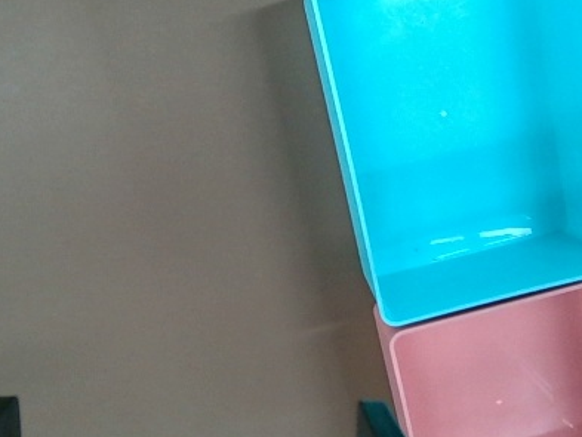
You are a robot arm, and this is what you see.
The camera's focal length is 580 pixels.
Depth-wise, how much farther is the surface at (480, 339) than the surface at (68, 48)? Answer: By about 116 mm.
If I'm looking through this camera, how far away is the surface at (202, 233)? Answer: 588 mm.
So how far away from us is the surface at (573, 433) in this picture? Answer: Close to 688 mm.
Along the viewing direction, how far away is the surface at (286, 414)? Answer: I'd estimate 644 mm.
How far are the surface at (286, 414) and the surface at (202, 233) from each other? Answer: Around 227 mm, point to point.
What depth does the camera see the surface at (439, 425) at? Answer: Estimated at 666 mm.
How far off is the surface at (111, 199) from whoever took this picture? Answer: About 569 mm.
